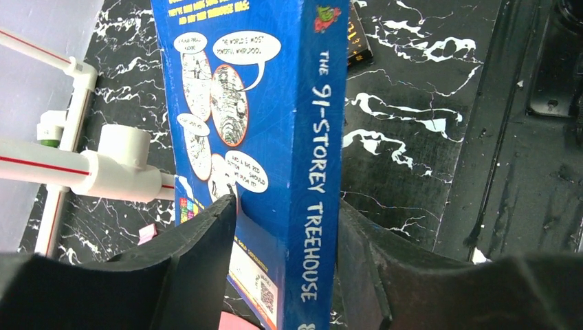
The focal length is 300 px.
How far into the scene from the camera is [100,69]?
0.57m

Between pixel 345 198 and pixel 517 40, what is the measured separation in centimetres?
20.8

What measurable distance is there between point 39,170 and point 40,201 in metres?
0.52

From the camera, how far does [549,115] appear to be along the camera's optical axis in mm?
238

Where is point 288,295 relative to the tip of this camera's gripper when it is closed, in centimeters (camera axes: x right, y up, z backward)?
(0.3, -3.5, 2.7)

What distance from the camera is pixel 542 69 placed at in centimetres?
24.6

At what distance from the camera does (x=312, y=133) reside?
0.11m

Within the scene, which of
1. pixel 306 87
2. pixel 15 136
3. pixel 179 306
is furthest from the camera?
pixel 15 136

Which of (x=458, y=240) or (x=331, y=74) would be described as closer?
(x=331, y=74)

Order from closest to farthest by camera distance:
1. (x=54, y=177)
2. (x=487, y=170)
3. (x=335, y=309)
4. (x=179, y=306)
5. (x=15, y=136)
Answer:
(x=179, y=306)
(x=54, y=177)
(x=487, y=170)
(x=335, y=309)
(x=15, y=136)

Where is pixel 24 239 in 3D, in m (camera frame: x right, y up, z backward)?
(-0.523, -0.143, -0.586)

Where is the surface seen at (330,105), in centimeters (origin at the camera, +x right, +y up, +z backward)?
(1.6, 2.2, -10.5)

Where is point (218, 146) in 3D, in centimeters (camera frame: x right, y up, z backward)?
(-3.6, 1.2, -15.8)

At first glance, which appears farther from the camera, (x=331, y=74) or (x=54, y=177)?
(x=54, y=177)

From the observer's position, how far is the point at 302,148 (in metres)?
0.11

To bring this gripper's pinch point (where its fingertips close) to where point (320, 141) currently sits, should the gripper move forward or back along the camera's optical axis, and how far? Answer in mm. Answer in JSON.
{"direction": "back", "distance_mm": 41}

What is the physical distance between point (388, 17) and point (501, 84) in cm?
13.3

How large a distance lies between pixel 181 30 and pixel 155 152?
0.32 m

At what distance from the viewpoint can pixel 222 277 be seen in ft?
0.39

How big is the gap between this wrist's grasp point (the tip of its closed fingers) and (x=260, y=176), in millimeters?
26

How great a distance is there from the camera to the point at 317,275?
0.12 metres

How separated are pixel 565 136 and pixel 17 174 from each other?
39.2 centimetres

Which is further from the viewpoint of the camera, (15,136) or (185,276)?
(15,136)

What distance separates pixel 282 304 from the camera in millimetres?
124

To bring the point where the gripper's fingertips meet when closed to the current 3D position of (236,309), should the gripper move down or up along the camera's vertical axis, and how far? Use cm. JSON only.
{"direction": "down", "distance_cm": 14.4}

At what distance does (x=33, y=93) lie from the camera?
0.56 meters

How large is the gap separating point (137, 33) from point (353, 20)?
41.6cm
